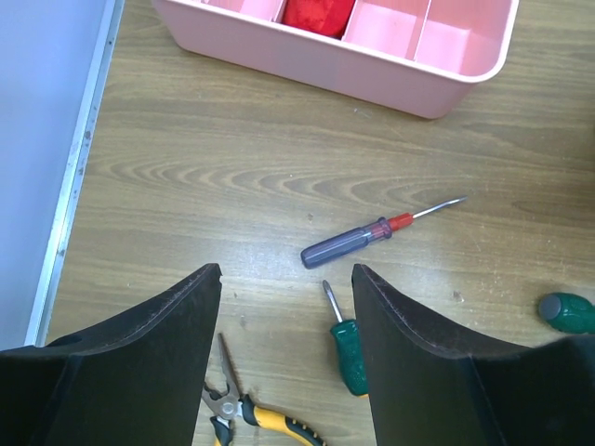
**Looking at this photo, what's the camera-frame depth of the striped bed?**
Not visible

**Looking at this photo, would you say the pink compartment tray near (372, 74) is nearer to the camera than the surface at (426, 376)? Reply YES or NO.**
NO

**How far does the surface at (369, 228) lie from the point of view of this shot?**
321 mm

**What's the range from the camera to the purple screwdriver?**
316 mm

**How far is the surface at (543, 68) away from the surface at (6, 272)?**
551 mm

